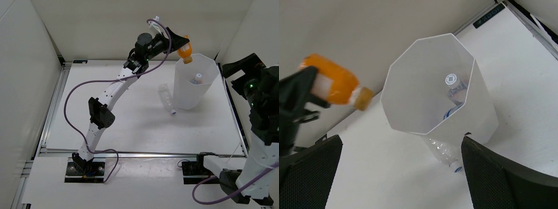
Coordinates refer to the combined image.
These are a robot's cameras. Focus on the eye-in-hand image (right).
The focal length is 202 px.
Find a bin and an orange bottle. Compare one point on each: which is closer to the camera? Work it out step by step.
Bin: at (414, 94), depth ≈ 53.5 cm
Orange bottle: at (335, 86), depth ≈ 31.9 cm
Depths: 31.9 < 53.5
Answer: orange bottle
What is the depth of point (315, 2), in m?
0.56
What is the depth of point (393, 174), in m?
0.74
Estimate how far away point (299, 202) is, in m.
0.10
